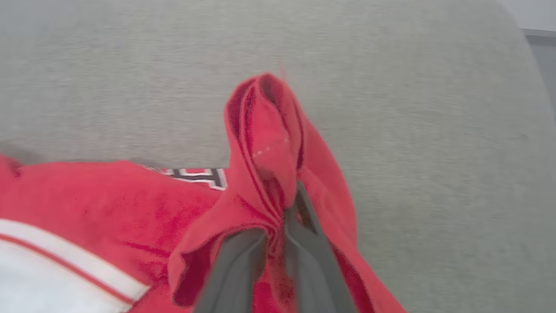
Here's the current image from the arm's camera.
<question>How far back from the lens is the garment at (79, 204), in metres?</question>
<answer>~0.183 metres</answer>
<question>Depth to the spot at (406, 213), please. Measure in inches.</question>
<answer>~9.2 inches</answer>
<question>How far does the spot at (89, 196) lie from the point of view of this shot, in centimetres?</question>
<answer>~18.4 centimetres</answer>
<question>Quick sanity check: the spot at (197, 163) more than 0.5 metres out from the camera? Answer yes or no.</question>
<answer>no</answer>
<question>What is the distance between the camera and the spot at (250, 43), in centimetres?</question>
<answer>~28.3 centimetres</answer>
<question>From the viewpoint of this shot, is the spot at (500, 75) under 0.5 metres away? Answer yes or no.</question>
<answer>yes</answer>
